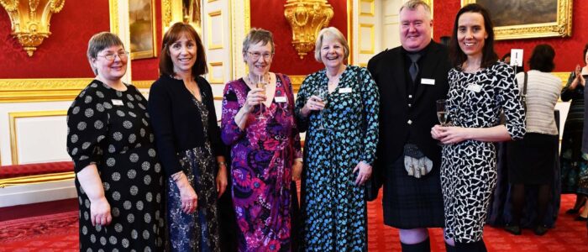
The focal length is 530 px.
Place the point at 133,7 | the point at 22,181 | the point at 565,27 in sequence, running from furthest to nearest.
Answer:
the point at 133,7, the point at 565,27, the point at 22,181

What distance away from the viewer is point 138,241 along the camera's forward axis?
2578 mm

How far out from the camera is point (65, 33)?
6.63 m

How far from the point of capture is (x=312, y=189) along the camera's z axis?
3.14 meters

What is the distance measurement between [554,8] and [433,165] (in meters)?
5.90

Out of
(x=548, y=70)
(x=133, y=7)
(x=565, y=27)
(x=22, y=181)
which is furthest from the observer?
(x=133, y=7)

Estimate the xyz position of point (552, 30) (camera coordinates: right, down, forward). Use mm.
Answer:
(3732, -1378, 7664)

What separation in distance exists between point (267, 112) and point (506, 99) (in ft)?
4.15

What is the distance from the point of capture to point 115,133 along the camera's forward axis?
2492mm

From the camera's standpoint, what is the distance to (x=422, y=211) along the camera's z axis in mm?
2951

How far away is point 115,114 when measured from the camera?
2.51 metres

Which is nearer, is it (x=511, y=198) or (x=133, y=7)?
(x=511, y=198)

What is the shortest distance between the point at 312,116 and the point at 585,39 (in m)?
6.01

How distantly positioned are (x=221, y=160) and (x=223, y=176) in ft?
0.32

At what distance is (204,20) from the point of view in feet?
26.8

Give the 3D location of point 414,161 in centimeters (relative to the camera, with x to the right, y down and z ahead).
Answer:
(66, 20, 291)

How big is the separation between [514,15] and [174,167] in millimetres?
6910

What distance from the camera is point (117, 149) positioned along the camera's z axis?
8.23ft

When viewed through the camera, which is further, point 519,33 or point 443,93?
point 519,33

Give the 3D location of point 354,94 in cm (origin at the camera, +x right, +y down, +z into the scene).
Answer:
(35, -18, 301)

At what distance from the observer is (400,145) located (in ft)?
9.73

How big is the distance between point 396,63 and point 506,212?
261 cm

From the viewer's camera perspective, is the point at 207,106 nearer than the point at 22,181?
Yes
